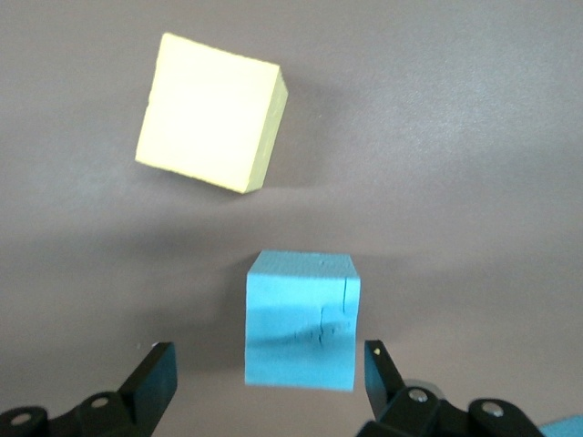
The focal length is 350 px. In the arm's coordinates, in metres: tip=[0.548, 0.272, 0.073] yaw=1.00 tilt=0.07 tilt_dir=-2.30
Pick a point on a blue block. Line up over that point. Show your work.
Blue block: pixel (302, 319)
Going straight down, the gripper lands at: (275, 329)
Offset right in the image ≈ 0.014 m
Offset up in the image ≈ 0.006 m
Image right, in the arm's axes = (cos(yaw), sin(yaw)) = (cos(1.00), sin(1.00)) = (0.540, 0.841)
Image up, in the arm's axes = (-sin(yaw), cos(yaw)) = (-0.841, 0.540)
Move = offset right × image right + offset up × image up = 0.014 × (0.540, 0.841) + 0.006 × (-0.841, 0.540) = (0.003, 0.015) m
Goal = tip + move = (0.548, 0.272) + (0.003, 0.015) = (0.551, 0.287) m
Distance to move = √(0.003² + 0.015²) = 0.015 m
Lined up to begin with (within 0.02 m)? 0.015 < 0.02, so yes
